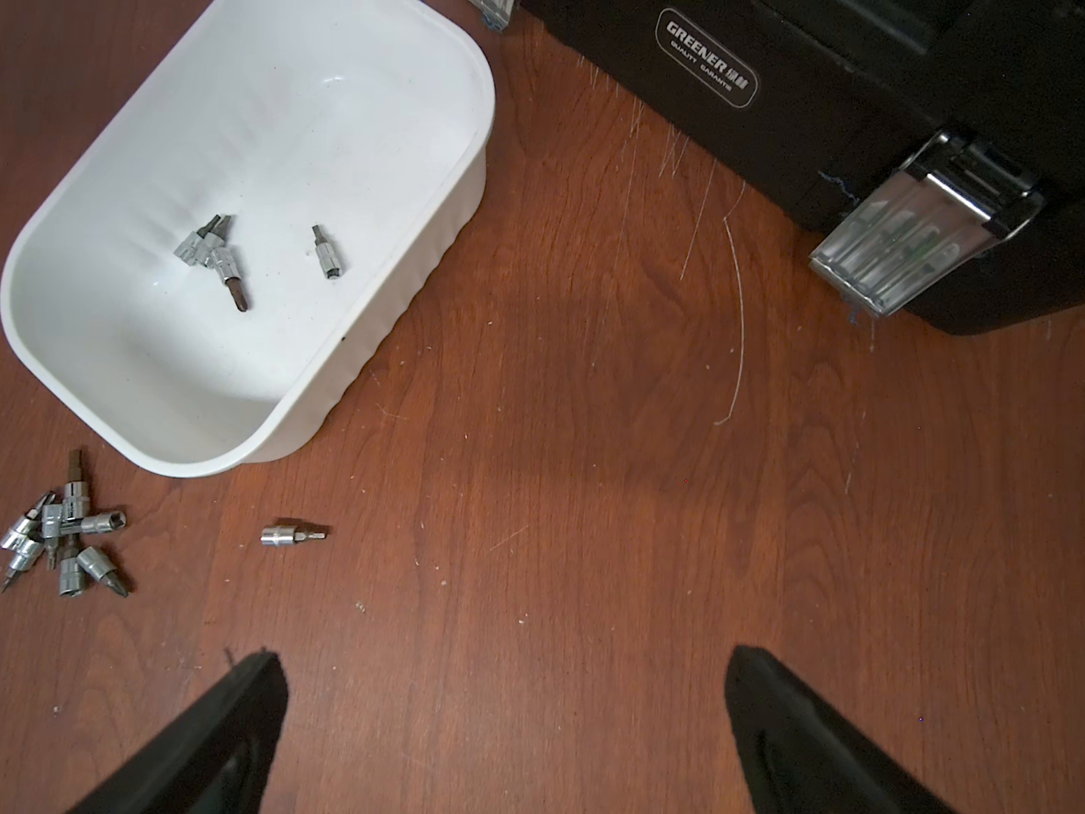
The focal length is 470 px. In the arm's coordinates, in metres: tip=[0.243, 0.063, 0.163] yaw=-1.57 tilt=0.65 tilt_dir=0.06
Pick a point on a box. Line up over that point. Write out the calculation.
Box: at (296, 109)
Spot straight below the gripper: (527, 577)
Offset right in the image ~ -0.148 m
Offset up in the image ~ 0.262 m
Image right, in the arm's axes = (cos(yaw), sin(yaw)) = (cos(-1.57), sin(-1.57)) = (0.001, -1.000)
Image up, in the arm's axes = (-sin(yaw), cos(yaw)) = (1.000, 0.001)
Move = offset right * image right + offset up * image up = -0.148 * (0.001, -1.000) + 0.262 * (1.000, 0.001) = (0.262, 0.148) m
Goal = tip + move = (0.243, 0.063) + (0.262, 0.148) = (0.505, 0.211) m
Distance to move = sqrt(0.262**2 + 0.148**2) = 0.301 m
Lined up already (within 0.02 m)? 0.301 >= 0.02, so no
